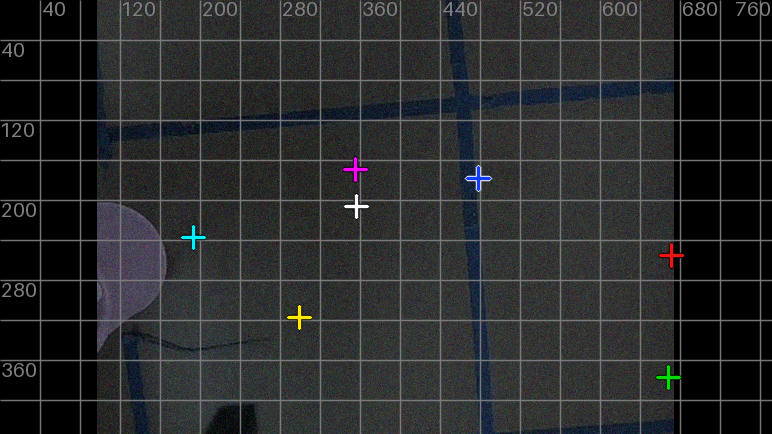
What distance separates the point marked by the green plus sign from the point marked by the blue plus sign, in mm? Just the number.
195

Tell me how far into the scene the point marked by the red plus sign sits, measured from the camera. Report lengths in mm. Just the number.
484

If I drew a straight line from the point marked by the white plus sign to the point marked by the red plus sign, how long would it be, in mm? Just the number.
219

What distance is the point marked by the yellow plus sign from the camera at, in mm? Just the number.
511

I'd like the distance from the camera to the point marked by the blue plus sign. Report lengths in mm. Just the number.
482

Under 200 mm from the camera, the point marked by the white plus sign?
No

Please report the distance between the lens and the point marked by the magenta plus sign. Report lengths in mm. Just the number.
487

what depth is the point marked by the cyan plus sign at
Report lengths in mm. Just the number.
504

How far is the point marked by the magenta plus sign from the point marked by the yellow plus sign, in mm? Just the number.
112

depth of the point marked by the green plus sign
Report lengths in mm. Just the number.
502

